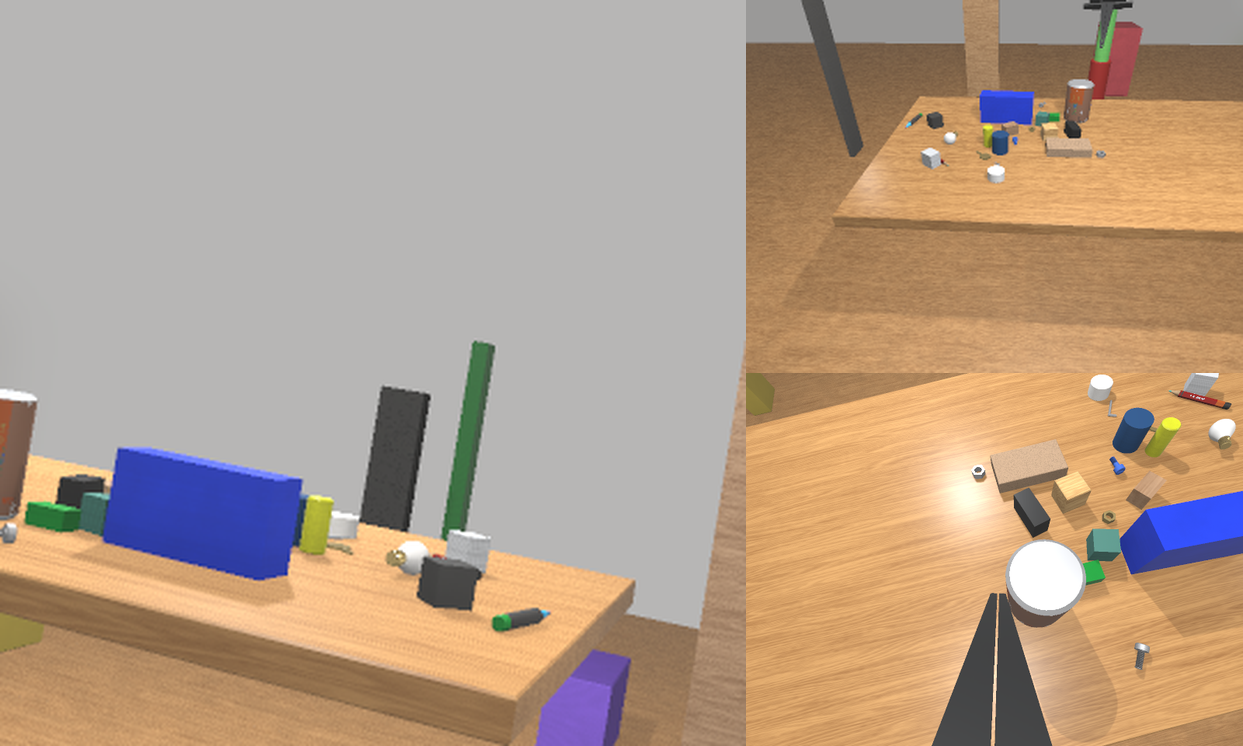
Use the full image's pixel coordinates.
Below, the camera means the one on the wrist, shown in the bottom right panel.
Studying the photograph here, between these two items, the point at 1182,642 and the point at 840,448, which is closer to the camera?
the point at 1182,642

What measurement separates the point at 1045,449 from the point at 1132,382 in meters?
0.247

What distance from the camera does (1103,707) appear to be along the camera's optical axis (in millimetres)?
280

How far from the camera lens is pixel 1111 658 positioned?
11.72 inches

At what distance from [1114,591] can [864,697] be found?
0.341m

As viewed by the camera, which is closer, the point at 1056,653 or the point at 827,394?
the point at 1056,653

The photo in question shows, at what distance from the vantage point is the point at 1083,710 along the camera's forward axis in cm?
28.1

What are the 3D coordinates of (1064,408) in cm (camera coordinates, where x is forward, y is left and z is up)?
(44.9, -12.7, 27.2)

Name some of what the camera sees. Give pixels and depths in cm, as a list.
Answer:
- nut (1110, 515): 36.3 cm
- cube (1103, 545): 31.6 cm
- block (1093, 572): 31.8 cm
- can (1043, 582): 22.5 cm
- bolt (1140, 654): 28.7 cm

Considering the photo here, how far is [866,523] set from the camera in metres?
0.394

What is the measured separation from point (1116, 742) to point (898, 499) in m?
0.435

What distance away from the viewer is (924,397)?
1.604ft

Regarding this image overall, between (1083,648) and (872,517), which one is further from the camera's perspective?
(872,517)

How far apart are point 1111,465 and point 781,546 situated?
1.761 feet

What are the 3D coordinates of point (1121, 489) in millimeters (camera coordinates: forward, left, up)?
(380, -194, 106)

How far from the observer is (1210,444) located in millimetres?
398

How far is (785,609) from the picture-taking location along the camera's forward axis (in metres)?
0.353

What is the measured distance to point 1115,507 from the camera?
14.58 inches
